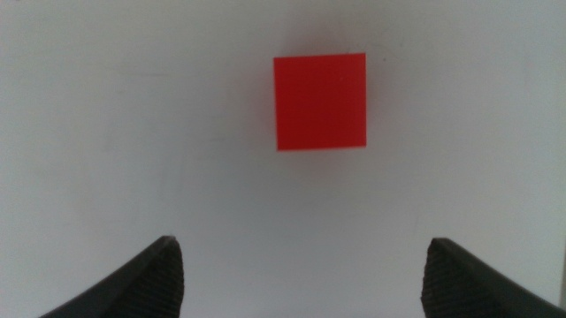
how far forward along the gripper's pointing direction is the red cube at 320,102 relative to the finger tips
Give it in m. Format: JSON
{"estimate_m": 0.106}

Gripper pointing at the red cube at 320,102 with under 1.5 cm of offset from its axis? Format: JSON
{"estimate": false}

